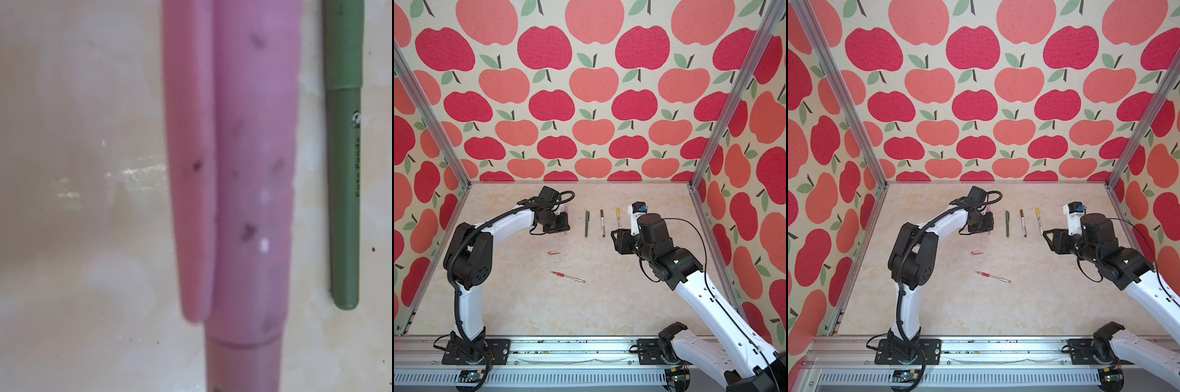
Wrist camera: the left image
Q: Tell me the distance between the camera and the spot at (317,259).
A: 0.169 meters
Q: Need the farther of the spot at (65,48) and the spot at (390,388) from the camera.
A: The spot at (390,388)
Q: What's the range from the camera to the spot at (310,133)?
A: 0.163 meters
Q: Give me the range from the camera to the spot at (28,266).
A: 0.134 meters
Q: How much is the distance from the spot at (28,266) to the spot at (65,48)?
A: 0.061 meters
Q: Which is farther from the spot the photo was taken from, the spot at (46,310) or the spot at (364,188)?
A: The spot at (364,188)
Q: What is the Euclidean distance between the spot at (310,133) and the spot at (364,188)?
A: 0.035 meters
